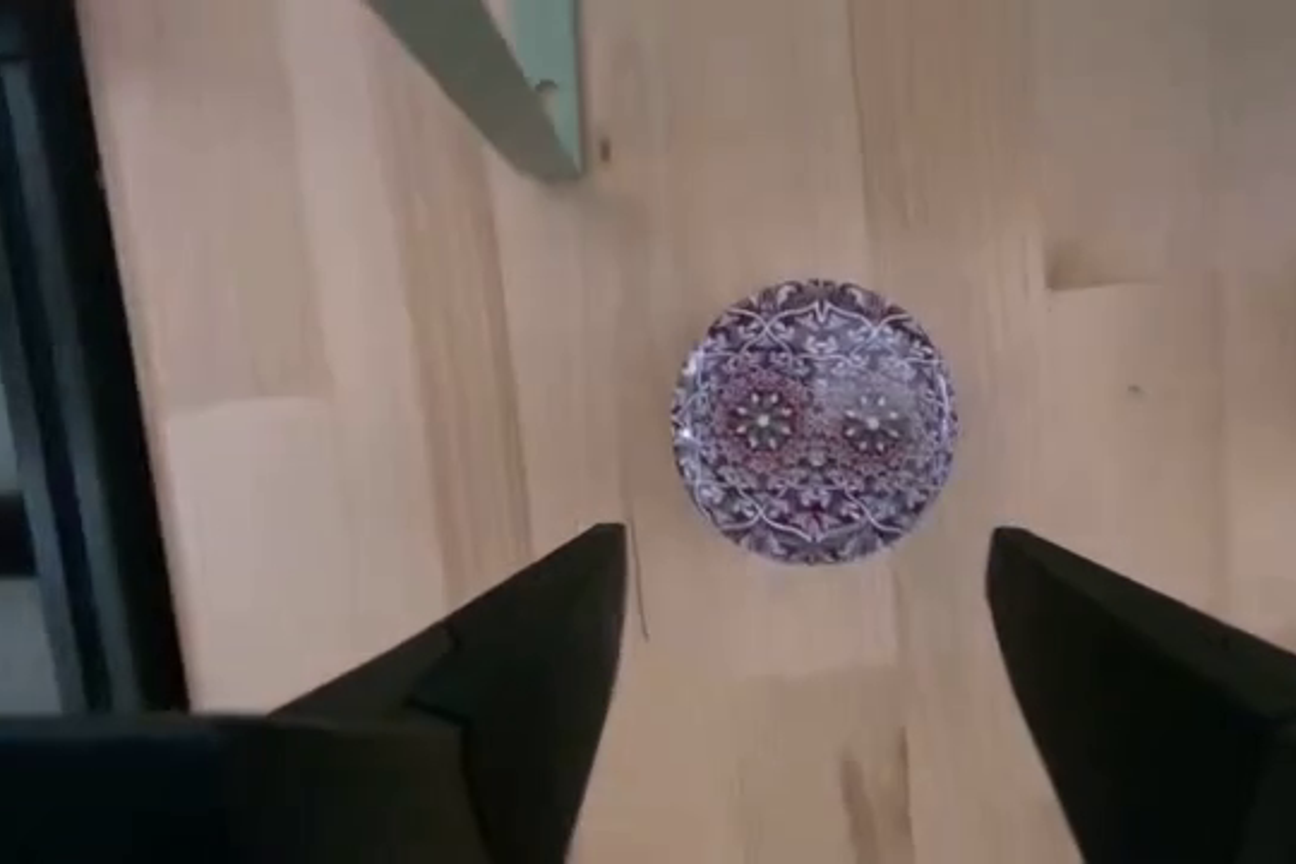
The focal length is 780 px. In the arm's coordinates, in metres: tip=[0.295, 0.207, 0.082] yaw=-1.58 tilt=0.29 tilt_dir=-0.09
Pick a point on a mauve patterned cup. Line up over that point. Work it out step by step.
Mauve patterned cup: pixel (817, 418)
Going straight down, the gripper lands at: (786, 503)
Offset right in the picture ≈ 0.007 m
Offset up in the picture ≈ 0.018 m
Picture right, in the arm's axes = (cos(yaw), sin(yaw)) = (cos(-1.58), sin(-1.58)) = (-0.009, -1.000)
Picture up, in the arm's axes = (-sin(yaw), cos(yaw)) = (1.000, -0.009)
Move = offset right × picture right + offset up × picture up = 0.007 × (-0.009, -1.000) + 0.018 × (1.000, -0.009) = (0.018, -0.007) m
New position = tip + move = (0.295, 0.207) + (0.018, -0.007) = (0.313, 0.200) m
Distance to move = √(0.018² + (-0.007)²) = 0.019 m
Already lined up (within 0.02 m)? 0.019 < 0.02, so yes
